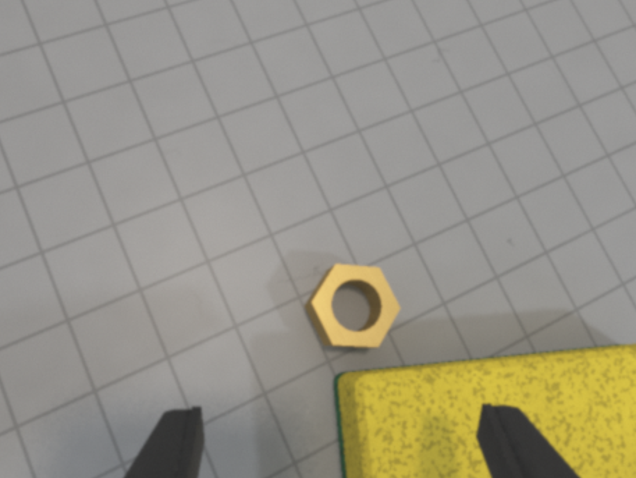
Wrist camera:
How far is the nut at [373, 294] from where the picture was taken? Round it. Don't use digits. nineteen centimetres
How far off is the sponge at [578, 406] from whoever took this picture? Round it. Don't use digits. seventeen centimetres
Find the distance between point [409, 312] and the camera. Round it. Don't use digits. twenty centimetres
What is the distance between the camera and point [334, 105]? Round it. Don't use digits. twenty-one centimetres
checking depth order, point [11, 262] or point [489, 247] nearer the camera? point [11, 262]
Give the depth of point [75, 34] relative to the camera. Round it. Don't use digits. nineteen centimetres
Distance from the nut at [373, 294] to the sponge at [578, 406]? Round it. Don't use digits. seven centimetres
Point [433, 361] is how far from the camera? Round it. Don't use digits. nineteen centimetres
